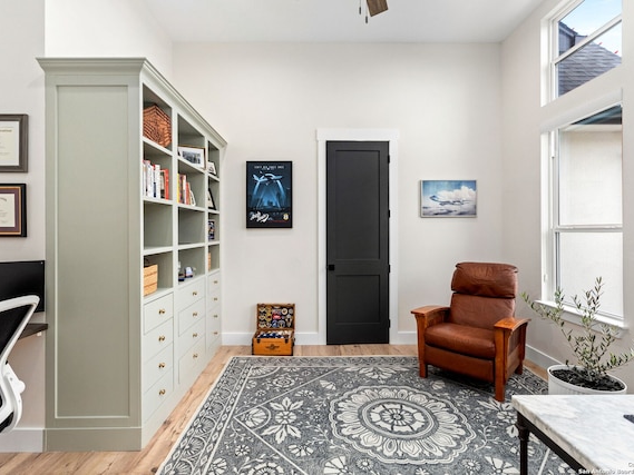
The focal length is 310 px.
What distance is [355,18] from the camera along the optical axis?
3200 mm

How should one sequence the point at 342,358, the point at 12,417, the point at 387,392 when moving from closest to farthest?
the point at 12,417 → the point at 387,392 → the point at 342,358

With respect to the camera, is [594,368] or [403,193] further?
[403,193]

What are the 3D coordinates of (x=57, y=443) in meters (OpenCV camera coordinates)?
(-1.58, 1.25, 1.89)

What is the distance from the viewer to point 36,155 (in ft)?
6.19

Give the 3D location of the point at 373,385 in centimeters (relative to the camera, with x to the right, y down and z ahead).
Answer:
(49, 127, 266)

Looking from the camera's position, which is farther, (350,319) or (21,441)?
(350,319)

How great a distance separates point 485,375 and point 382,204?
6.50 ft

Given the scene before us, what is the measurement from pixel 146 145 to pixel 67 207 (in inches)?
23.7

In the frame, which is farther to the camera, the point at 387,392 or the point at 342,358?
the point at 342,358

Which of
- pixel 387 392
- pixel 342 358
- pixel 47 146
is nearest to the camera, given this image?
pixel 47 146

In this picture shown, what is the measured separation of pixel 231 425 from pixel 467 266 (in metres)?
2.50

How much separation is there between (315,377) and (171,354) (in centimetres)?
125

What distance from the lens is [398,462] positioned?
177cm

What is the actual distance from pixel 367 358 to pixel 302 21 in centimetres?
358

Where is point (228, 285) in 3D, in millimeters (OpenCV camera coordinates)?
(-1033, 564, 3657)

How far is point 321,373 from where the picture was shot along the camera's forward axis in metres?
2.89

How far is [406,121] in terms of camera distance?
3.68 meters

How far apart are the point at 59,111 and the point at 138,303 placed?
1.26 m

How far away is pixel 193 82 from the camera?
3.62 m

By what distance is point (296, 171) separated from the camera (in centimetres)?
364

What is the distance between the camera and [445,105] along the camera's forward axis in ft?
12.1

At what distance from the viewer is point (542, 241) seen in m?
3.07
